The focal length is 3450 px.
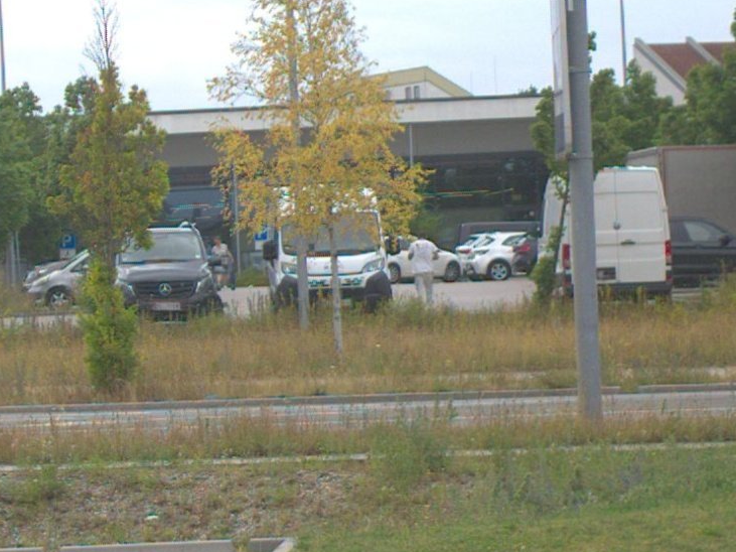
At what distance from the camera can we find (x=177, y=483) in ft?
91.6

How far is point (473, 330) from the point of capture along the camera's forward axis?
5692 cm

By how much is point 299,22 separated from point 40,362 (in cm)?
665

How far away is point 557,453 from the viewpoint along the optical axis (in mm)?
28038

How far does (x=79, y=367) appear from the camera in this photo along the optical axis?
170 feet

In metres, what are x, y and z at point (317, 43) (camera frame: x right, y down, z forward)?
(-0.78, -3.57, 53.53)

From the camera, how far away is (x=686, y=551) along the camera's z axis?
57.6ft

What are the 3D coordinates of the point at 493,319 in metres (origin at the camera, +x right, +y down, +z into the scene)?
(2.14, 0.74, 59.12)

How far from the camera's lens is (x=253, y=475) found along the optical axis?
28.0m

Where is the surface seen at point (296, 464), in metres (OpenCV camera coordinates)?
(-0.58, 1.53, 28.15)

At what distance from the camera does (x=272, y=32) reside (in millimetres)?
53649

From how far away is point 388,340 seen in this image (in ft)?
176

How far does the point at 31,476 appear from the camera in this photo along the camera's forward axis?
28.2 meters
